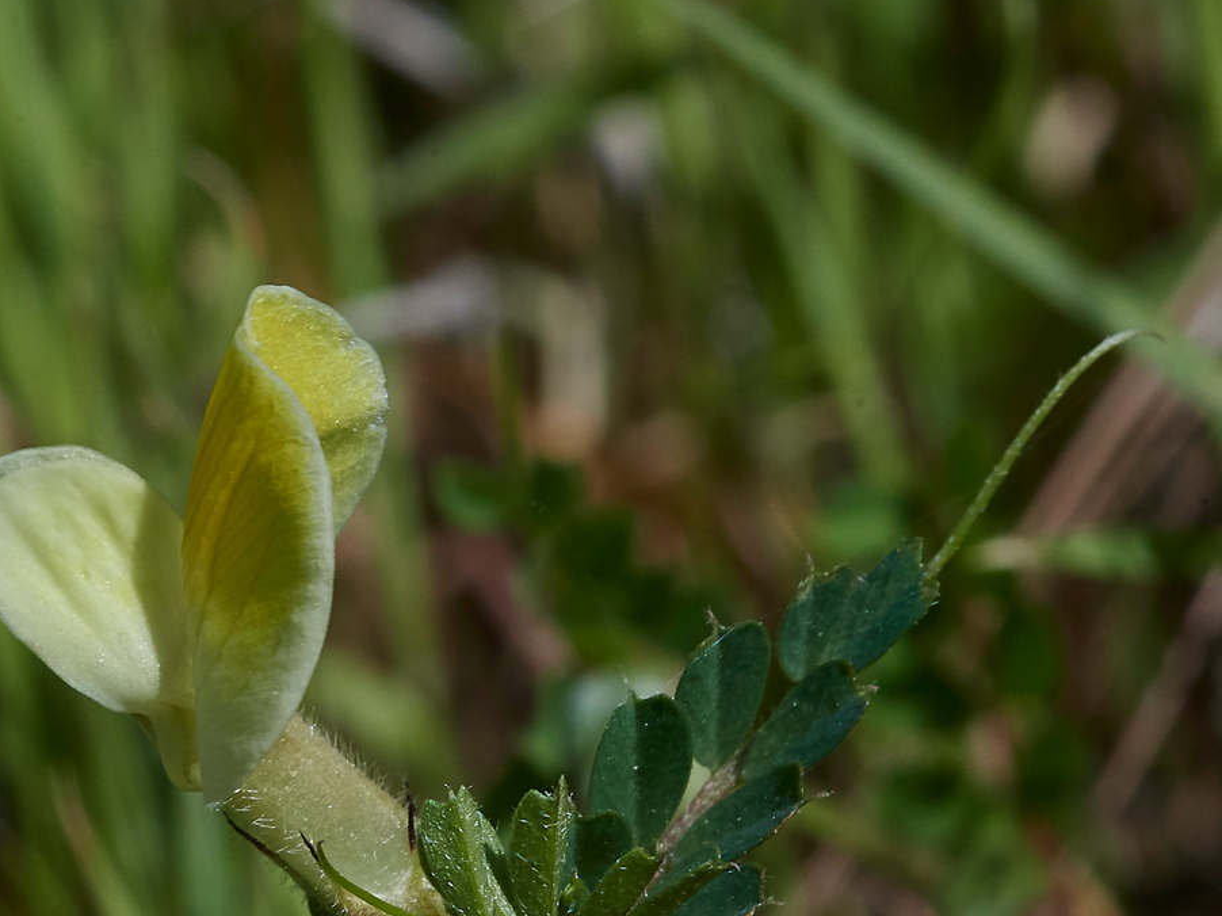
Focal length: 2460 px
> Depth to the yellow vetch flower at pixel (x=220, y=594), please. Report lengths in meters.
0.099m
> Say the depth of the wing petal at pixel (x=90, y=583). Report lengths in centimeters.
10.2cm
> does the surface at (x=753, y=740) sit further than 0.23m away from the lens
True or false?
false
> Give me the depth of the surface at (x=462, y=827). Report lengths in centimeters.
9.8cm
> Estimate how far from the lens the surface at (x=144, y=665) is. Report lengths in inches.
4.0in
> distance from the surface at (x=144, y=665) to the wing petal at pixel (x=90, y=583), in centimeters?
0.4cm
